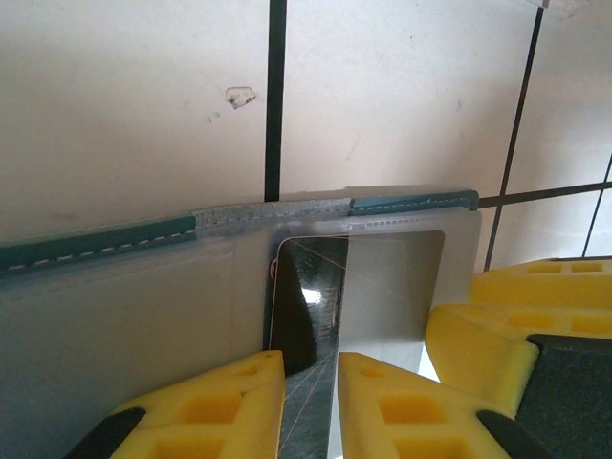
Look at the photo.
Where does the dark card seen at (309, 306) sit relative to the end effector, in its frame, along all three axes? Answer: Left by 0.0 inches, up by 0.6 inches, forward by 0.2 inches
Report the distance the pale card seen at (391, 273) lies ahead of the fingertips along the gripper's heading. Answer: 0.8 inches
For the gripper to line up with the pale card seen at (391, 273), what vertical move in the end effector's frame is needed? Answer: Up by 0.6 inches
How far do the fingertips need to slide left or right to match up with the pale card seen at (391, 273)? Answer: Right by 0.9 inches
